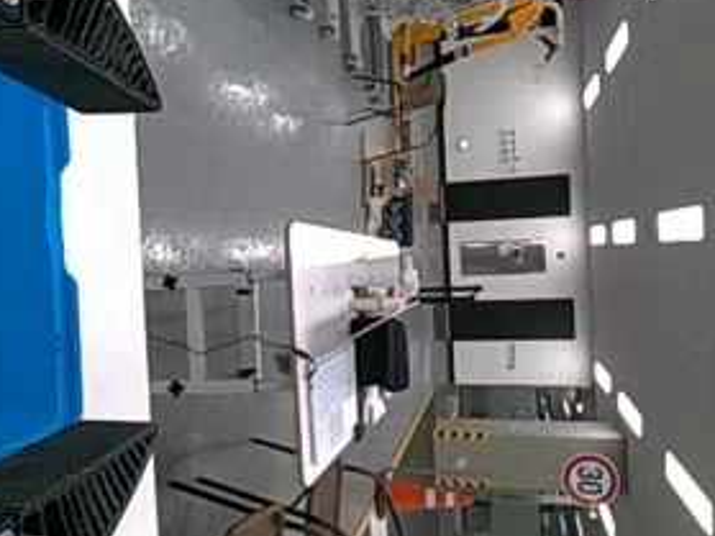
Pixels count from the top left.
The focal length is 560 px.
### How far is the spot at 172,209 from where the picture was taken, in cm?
206.3 cm

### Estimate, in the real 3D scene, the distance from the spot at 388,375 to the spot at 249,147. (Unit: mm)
1558 mm

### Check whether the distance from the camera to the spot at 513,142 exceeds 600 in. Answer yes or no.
No

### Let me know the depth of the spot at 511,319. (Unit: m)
8.329 m

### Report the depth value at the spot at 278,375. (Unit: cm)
280.6 cm

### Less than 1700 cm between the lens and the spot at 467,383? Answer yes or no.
Yes

